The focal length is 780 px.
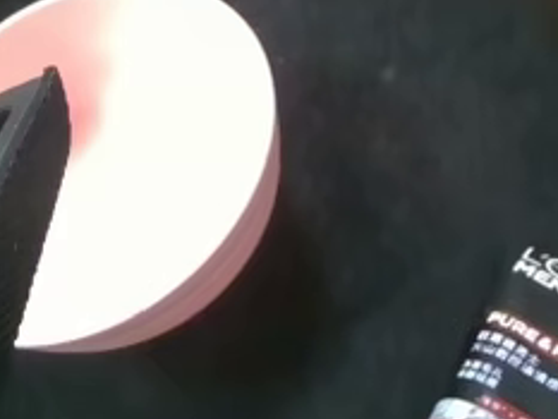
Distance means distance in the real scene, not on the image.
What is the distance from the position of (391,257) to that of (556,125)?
86mm

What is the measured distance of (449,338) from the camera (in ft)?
0.939

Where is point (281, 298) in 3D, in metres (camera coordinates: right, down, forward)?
(0.001, 0.034, 0.310)

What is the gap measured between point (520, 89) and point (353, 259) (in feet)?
0.334

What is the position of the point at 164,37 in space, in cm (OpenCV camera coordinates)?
(-4.7, -7.1, 31.6)

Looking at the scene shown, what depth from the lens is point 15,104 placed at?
0.369ft

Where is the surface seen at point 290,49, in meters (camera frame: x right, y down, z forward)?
(0.006, -0.077, 0.367)

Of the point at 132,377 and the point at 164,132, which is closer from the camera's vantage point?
the point at 132,377

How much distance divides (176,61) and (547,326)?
0.176m

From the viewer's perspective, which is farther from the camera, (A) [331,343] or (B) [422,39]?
(B) [422,39]

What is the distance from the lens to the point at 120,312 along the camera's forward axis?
24.7cm

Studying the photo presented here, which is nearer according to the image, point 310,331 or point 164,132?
point 310,331

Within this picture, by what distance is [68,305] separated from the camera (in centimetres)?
31.2

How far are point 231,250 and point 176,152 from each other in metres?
0.085

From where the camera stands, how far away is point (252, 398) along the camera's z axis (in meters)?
0.296

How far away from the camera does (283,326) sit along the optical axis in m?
0.305

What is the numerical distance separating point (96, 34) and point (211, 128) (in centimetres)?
6.3

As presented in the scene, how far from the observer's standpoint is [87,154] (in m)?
0.345

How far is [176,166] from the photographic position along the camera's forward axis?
0.334m

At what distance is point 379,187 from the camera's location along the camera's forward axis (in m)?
0.321

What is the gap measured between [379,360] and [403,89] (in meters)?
0.120
